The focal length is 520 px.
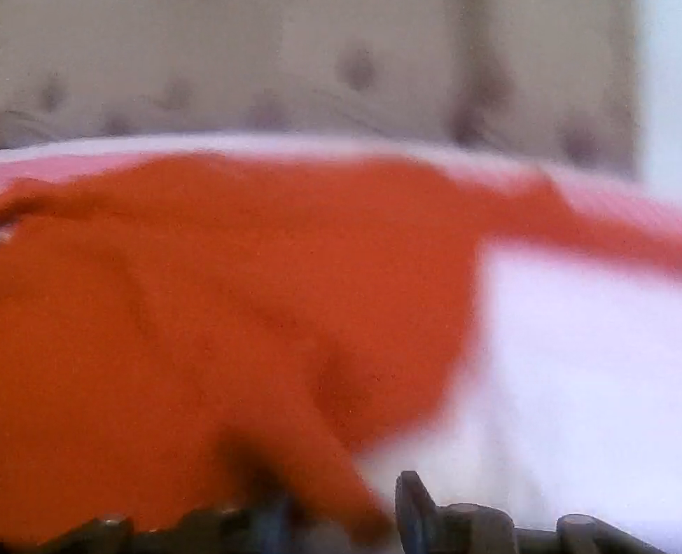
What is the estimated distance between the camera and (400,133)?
72.1cm

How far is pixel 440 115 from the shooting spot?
698 mm

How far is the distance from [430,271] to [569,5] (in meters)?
0.499

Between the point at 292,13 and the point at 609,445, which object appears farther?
the point at 292,13

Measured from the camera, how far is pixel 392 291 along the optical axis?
1.000 ft

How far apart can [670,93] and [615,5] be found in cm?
15.1

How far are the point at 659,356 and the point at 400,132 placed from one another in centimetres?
52.1

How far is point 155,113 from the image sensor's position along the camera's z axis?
75.3 centimetres

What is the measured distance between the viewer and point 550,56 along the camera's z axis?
614 mm

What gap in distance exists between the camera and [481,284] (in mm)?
328

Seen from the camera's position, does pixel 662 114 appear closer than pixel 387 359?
No

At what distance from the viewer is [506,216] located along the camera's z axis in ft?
1.441

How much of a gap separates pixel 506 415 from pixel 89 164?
64.7 centimetres

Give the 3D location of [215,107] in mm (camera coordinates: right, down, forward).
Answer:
(-183, -254, 735)

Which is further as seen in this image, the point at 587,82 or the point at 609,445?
the point at 587,82

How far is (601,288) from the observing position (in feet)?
1.131

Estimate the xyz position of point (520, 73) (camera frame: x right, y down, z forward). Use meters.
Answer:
(0.228, -0.272, 0.624)

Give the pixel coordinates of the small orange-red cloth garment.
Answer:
(183, 341)
